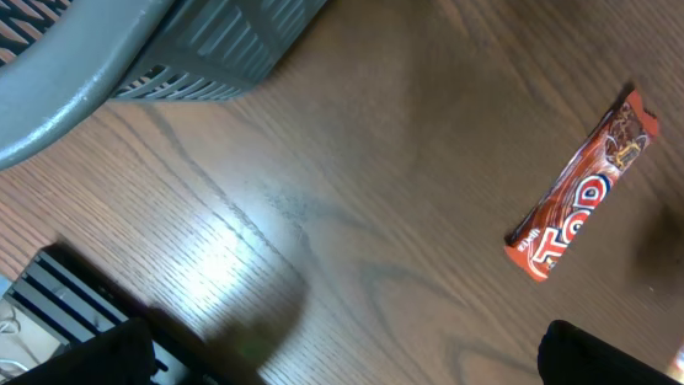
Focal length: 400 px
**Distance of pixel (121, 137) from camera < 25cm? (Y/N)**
N.

